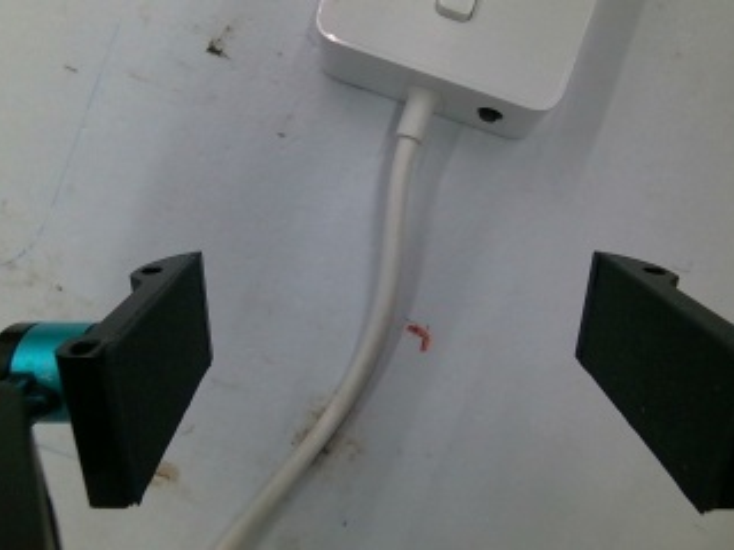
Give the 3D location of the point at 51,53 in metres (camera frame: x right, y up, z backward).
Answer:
(-0.125, 0.088, -0.192)

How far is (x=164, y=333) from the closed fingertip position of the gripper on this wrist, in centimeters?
5.1

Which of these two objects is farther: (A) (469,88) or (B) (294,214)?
(B) (294,214)

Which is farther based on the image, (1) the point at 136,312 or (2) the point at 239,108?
(2) the point at 239,108

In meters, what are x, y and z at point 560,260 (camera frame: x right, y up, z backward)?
(0.073, 0.006, -0.191)

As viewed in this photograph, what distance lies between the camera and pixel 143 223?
0.626 ft

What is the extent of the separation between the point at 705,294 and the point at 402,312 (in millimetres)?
115

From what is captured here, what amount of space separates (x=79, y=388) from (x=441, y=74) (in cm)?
14.2

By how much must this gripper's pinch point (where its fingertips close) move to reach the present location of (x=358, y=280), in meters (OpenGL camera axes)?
(-0.009, 0.005, -0.077)

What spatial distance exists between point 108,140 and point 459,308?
5.95 inches

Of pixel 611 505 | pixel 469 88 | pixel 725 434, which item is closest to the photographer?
pixel 725 434

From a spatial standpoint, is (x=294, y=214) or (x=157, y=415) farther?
(x=294, y=214)

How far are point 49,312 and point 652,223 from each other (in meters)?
0.235

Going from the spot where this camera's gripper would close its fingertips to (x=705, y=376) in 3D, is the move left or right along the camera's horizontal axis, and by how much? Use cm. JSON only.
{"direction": "right", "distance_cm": 4.4}

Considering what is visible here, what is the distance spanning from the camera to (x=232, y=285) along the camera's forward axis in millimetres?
190

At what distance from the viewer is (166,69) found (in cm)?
19.2

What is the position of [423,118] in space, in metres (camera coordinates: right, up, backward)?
(0.020, 0.056, -0.177)

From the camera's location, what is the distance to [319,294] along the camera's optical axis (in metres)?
0.190

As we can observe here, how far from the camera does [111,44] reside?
0.192 meters

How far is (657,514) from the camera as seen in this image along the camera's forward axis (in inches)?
7.46

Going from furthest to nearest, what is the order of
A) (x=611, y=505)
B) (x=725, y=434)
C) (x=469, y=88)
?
(x=611, y=505) → (x=469, y=88) → (x=725, y=434)

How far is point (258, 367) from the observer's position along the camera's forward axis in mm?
189

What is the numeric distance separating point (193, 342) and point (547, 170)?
150 mm

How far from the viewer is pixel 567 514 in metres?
0.189

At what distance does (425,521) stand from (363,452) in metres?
0.035

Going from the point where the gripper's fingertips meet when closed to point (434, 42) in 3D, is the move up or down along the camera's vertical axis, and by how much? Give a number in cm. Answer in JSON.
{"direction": "up", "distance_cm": 8.4}

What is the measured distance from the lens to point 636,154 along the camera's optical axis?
0.192 meters
